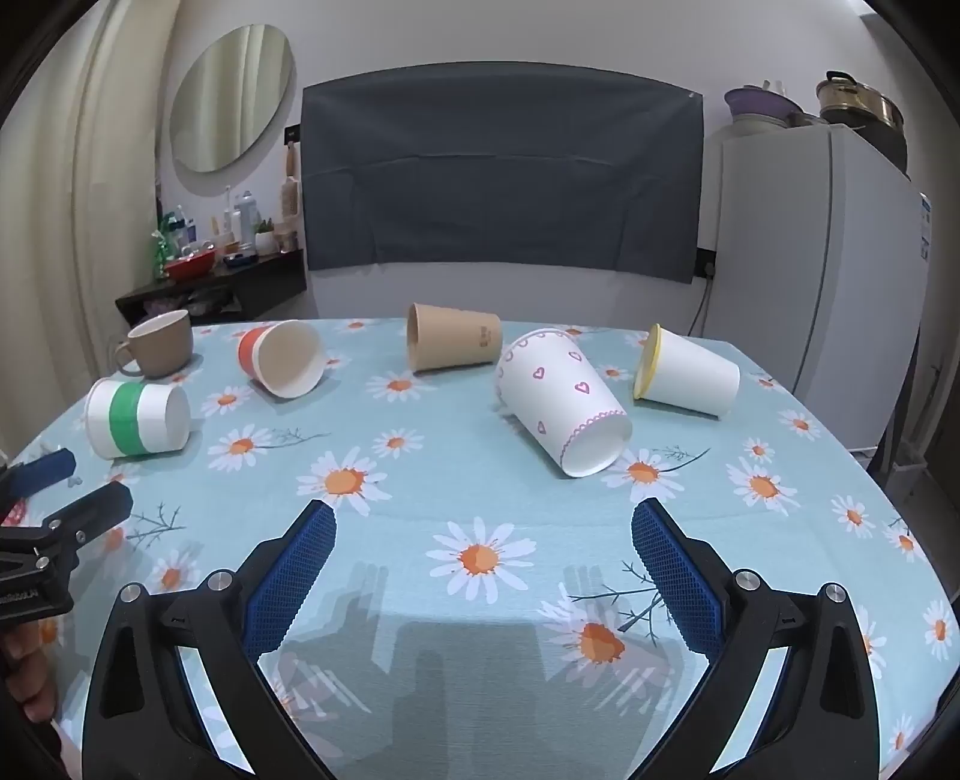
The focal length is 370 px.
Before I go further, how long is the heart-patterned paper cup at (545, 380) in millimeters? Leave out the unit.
109

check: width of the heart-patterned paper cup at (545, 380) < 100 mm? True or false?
true

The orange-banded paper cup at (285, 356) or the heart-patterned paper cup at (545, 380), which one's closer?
heart-patterned paper cup

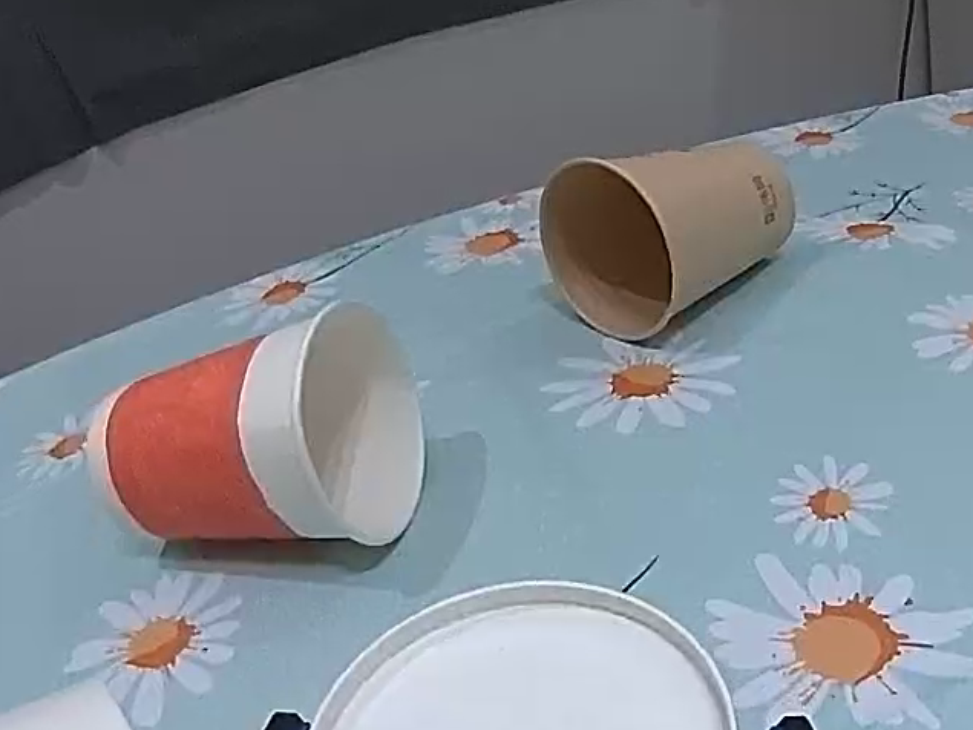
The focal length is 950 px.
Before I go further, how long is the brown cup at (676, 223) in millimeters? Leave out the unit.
99

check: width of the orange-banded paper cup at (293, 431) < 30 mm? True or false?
false

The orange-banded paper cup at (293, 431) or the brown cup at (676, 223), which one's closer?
orange-banded paper cup

